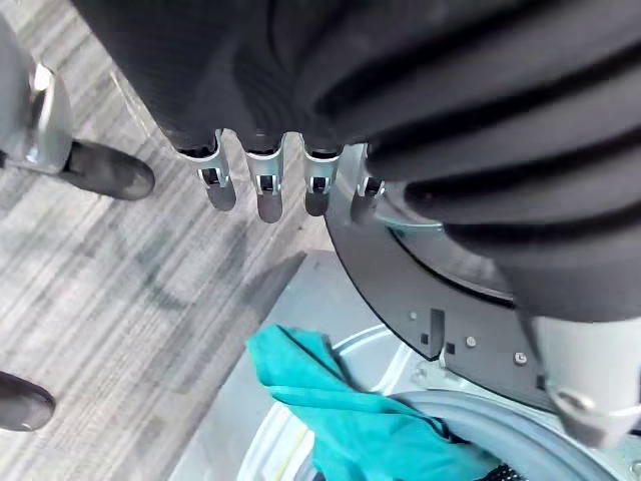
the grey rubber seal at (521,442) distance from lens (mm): 219
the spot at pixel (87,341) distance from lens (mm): 468
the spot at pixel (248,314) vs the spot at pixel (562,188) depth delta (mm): 536
